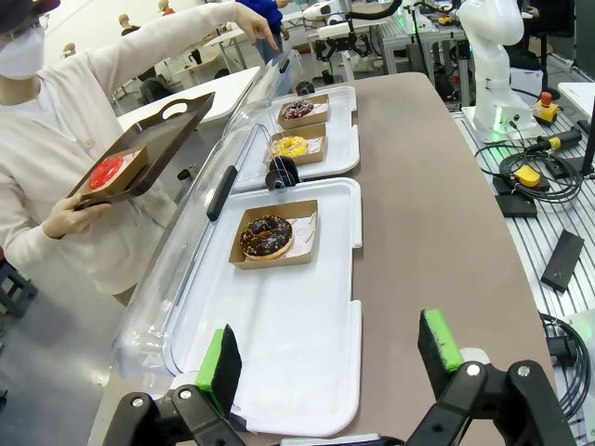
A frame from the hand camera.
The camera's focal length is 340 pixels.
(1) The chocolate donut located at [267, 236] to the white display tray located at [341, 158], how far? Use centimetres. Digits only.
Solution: 26.1
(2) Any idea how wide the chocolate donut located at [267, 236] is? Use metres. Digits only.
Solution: 0.091
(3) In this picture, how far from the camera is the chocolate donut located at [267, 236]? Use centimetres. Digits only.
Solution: 56.4
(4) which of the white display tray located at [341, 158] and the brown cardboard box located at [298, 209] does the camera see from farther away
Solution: white display tray
